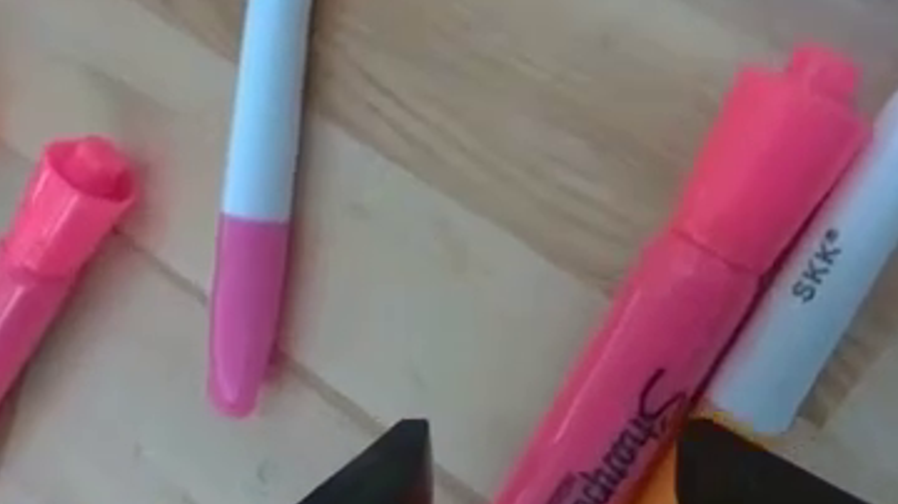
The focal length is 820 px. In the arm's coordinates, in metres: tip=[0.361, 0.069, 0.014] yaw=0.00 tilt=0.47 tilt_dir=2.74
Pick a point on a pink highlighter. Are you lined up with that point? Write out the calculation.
Pink highlighter: at (647, 415)
Spot straight below the gripper: (579, 422)
Offset right in the image ≈ 0.009 m
Offset up in the image ≈ 0.001 m
Image right, in the arm's axes = (cos(yaw), sin(yaw)) = (cos(0.00), sin(0.00)) = (1.000, 0.000)
Image up, in the arm's axes = (-sin(yaw), cos(yaw)) = (0.000, 1.000)
Move = offset right × image right + offset up × image up = 0.009 × (1.000, 0.000) + 0.001 × (0.000, 1.000) = (0.009, 0.001) m
Goal = tip + move = (0.361, 0.069) + (0.009, 0.001) = (0.370, 0.070) m
Length of the move = √(0.009² + 0.001²) = 0.009 m
Lined up (within 0.02 m)? 0.009 < 0.02, so yes
